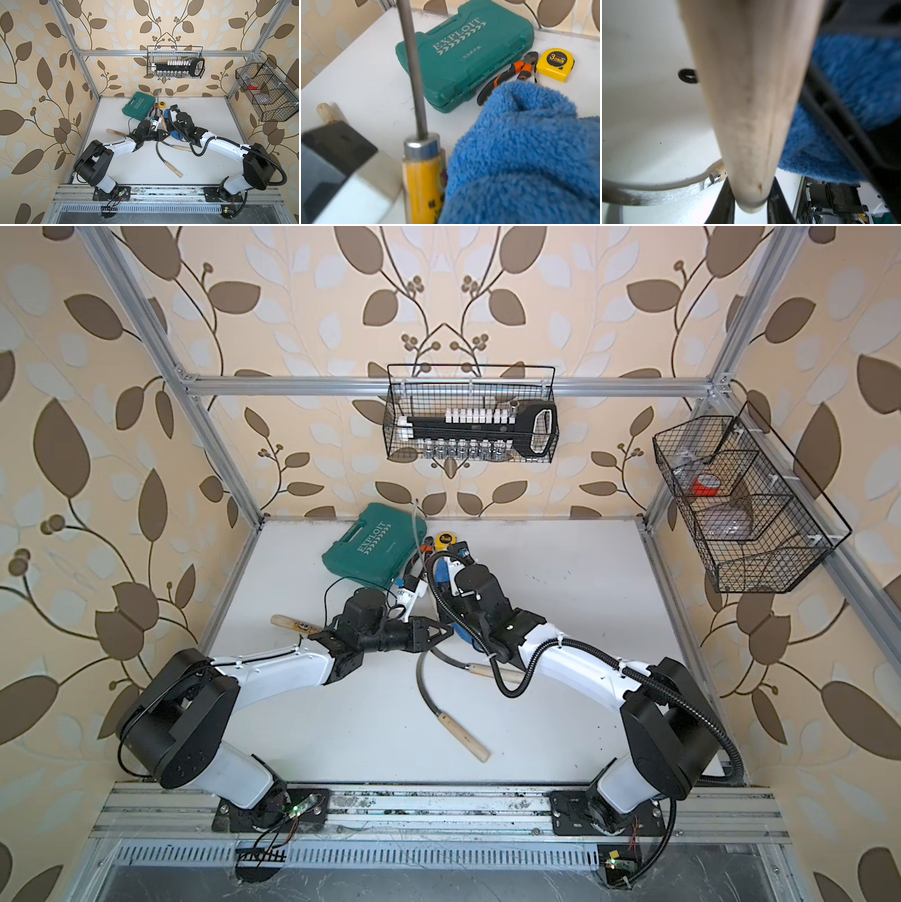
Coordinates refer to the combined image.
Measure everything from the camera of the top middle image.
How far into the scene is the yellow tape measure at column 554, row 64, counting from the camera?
Approximately 36.2 cm.
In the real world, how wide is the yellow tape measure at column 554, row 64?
That'd be about 5.8 cm.
